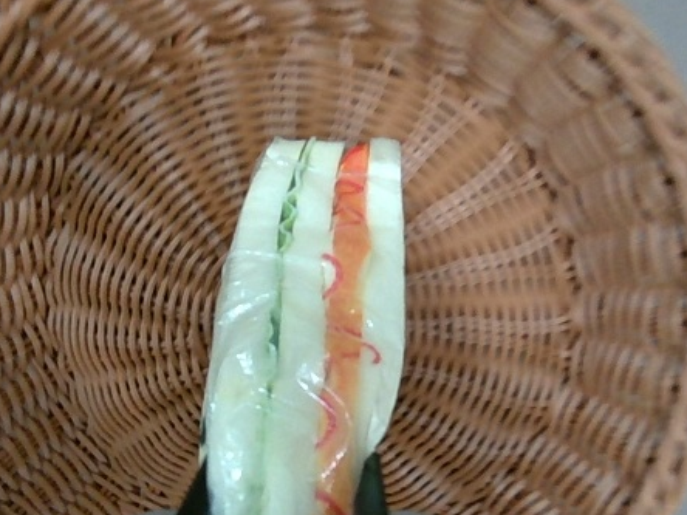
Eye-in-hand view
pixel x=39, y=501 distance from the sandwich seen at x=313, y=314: 6.5 in
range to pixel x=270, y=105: 9.3 in
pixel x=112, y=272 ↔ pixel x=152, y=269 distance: 0.6 in
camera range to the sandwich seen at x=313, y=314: 6.0 in
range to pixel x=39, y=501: 9.2 in
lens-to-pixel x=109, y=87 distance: 9.0 in
